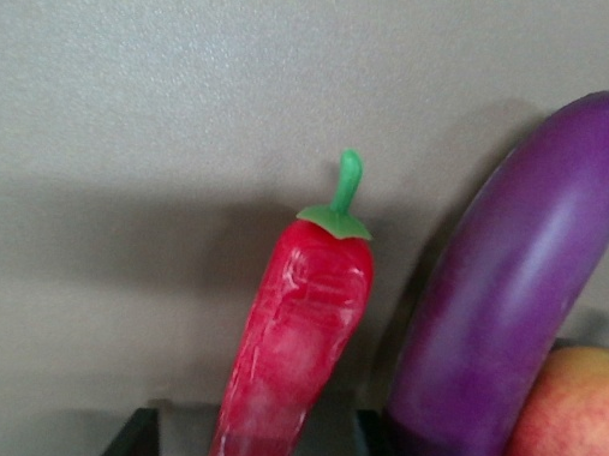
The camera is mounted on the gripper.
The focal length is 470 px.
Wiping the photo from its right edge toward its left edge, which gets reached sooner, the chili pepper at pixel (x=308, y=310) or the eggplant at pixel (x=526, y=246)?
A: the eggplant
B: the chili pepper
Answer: A: the eggplant
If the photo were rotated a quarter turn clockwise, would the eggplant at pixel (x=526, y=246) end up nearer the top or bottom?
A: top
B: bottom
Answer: B: bottom
